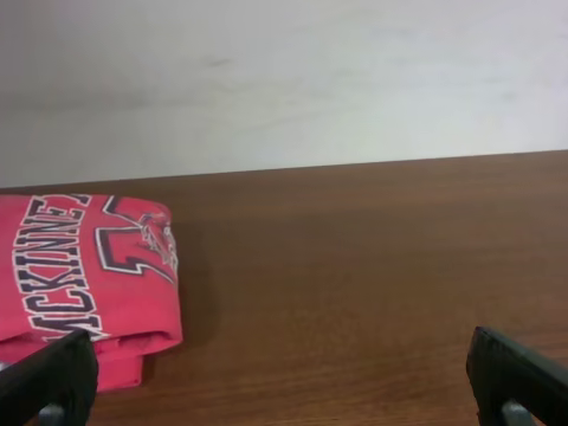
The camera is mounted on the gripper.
Input: From the wrist camera, does the fabric at (38, 266) show up left or right of the gripper?
Output: I'd say left.
